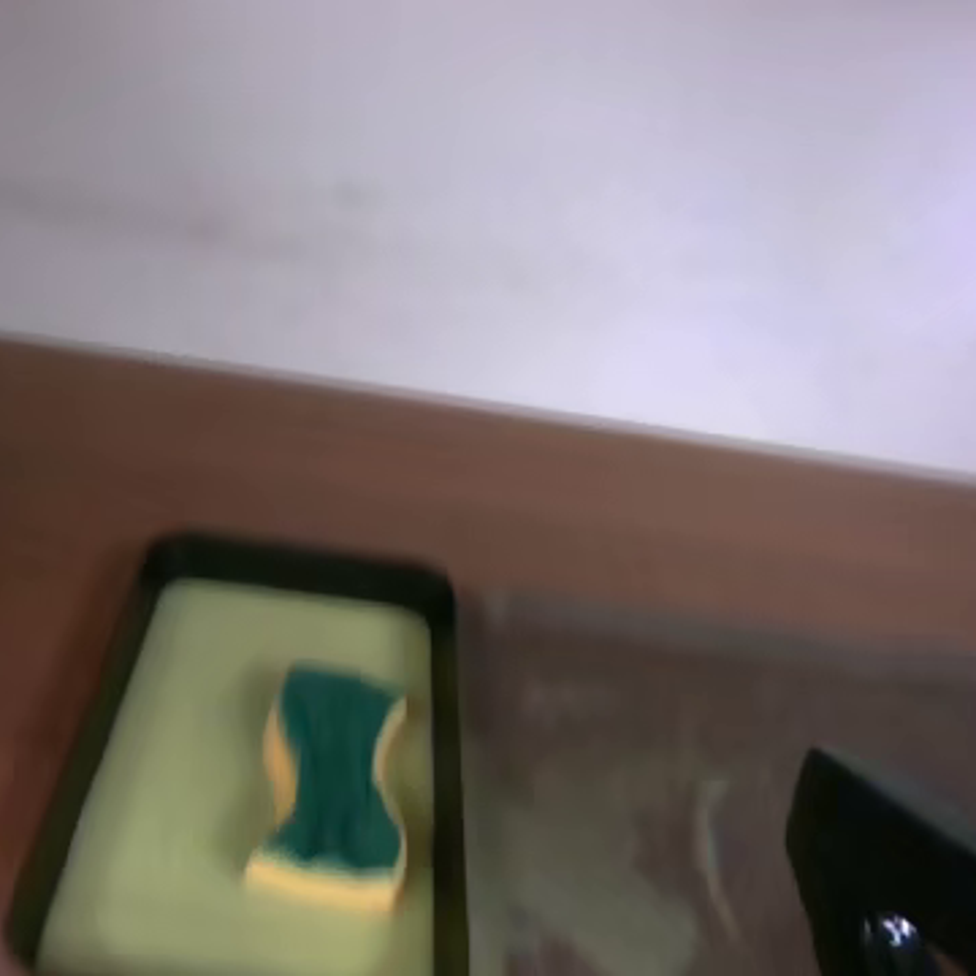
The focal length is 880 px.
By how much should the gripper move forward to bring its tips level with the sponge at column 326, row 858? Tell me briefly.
21.2 cm ahead.

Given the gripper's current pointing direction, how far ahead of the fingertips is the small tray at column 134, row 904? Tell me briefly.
Roughly 20.0 cm.

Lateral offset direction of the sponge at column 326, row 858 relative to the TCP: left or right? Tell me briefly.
From what I can see, left.

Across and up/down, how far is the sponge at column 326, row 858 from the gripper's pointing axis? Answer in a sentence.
It's 1.6 cm left and 25.1 cm down in the gripper's frame.

